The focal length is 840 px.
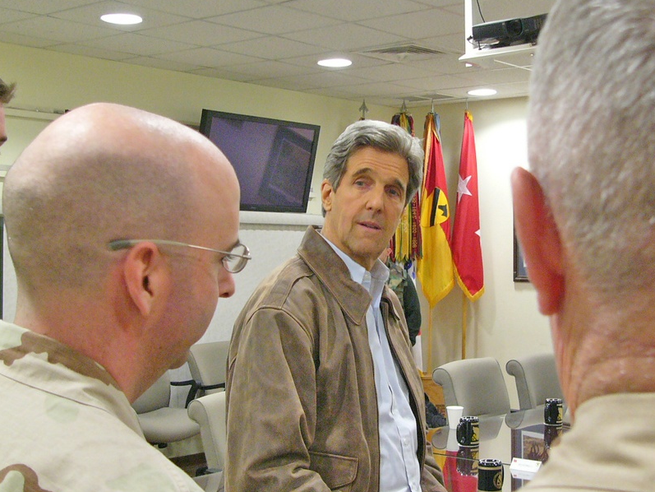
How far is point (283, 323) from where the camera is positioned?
1.82 metres

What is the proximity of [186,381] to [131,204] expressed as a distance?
5.22 meters

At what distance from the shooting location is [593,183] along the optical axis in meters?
0.54

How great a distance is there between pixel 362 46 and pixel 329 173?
425 cm

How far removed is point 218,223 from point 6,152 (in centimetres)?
581

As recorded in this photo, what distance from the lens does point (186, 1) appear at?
16.9 feet

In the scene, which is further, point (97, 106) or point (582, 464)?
point (97, 106)

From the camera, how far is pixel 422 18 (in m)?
5.59

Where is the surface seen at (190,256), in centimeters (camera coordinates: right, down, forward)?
(-18, 1, 112)

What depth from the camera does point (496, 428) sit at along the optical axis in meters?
3.88

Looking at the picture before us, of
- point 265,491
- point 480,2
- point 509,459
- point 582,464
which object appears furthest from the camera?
point 480,2

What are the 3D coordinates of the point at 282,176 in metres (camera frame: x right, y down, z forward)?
(-0.43, -0.65, 7.93)

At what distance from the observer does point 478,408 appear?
4.46 metres

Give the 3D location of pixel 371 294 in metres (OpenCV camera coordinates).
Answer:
(0.11, 0.12, 2.12)

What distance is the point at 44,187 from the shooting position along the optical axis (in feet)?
3.43

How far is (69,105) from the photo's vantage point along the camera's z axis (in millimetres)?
6790

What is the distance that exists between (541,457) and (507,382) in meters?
5.79

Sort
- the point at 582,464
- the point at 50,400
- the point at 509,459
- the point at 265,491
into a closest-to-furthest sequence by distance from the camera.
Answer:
the point at 582,464 < the point at 50,400 < the point at 265,491 < the point at 509,459

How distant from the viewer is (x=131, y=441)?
3.06ft

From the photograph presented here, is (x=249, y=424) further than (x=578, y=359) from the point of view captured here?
Yes

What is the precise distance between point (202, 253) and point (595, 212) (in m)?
0.68

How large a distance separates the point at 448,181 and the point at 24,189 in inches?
332
